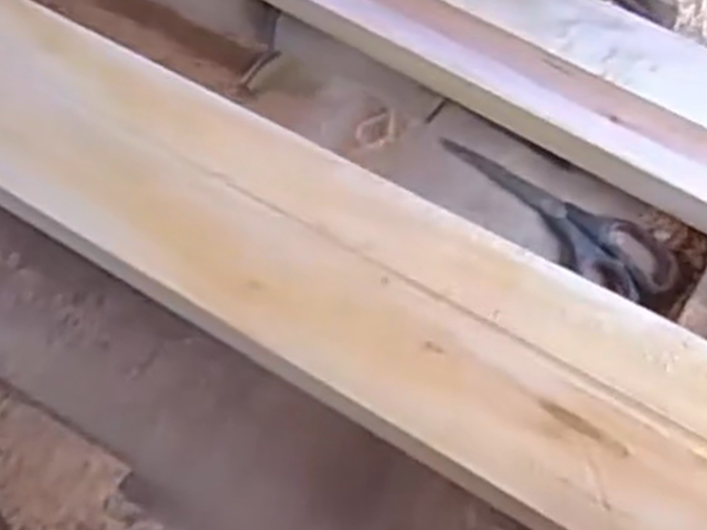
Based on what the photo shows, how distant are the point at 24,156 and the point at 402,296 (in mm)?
245

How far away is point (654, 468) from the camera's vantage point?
469 millimetres

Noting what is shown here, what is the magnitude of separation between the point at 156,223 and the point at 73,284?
128 millimetres

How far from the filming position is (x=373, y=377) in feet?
1.70

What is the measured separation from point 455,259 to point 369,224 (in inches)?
2.02

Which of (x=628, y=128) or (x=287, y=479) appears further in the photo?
(x=628, y=128)

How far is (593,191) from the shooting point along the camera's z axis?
73.1 centimetres

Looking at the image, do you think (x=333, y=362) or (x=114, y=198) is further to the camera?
(x=114, y=198)

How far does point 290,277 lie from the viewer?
541mm

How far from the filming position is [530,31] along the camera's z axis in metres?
0.72

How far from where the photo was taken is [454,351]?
52.0 centimetres

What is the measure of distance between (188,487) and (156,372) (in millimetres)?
71

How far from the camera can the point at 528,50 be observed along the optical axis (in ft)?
2.37

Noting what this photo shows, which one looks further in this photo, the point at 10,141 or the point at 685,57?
the point at 685,57

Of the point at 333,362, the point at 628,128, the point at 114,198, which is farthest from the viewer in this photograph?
the point at 628,128

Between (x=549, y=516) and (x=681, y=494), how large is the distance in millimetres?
62

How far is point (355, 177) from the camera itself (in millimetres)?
563

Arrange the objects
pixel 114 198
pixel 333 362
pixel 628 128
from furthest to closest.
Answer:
pixel 628 128 → pixel 114 198 → pixel 333 362

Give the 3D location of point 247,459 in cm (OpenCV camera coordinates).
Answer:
(-5.9, 11.0, 59.6)

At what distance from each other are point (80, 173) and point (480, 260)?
0.779 ft

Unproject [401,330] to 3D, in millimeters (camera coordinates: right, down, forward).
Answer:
(26, 33, 528)

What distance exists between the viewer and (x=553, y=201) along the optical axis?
72.8 centimetres

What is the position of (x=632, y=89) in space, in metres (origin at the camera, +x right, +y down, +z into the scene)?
(0.197, -0.123, 0.687)
